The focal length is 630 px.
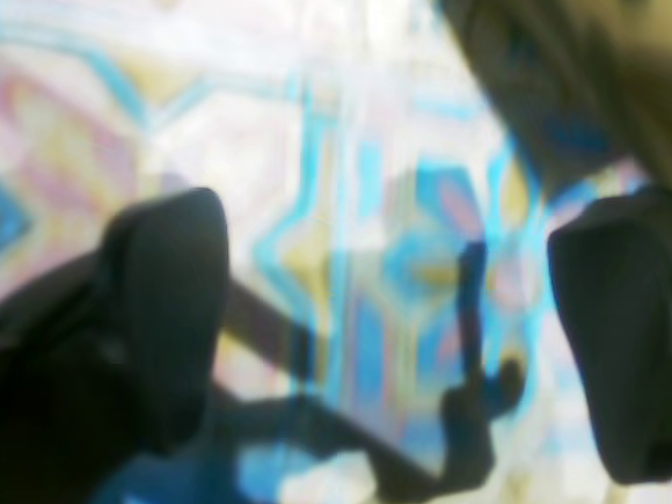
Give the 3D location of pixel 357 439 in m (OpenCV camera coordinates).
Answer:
(0.006, 0.045, 0.151)

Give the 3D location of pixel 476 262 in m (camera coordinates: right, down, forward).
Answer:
(0.037, 0.003, 0.159)

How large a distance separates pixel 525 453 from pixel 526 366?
0.023 m

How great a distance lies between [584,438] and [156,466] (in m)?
0.107

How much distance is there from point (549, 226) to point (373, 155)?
0.051 m

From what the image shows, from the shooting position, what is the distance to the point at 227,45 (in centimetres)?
15.0

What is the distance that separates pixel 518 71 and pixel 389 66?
0.117 feet

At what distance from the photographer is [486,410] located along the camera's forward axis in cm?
15.7

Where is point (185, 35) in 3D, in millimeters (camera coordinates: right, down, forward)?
(-33, -48, 148)

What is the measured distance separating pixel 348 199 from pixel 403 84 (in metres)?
0.033

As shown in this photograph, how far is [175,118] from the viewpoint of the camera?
147 millimetres

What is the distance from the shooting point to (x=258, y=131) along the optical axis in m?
0.150

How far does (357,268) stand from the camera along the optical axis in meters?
0.153

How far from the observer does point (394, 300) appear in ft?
0.506

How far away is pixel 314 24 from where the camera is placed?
153 millimetres

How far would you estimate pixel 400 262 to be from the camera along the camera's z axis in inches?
6.11

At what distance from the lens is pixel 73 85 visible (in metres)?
0.144
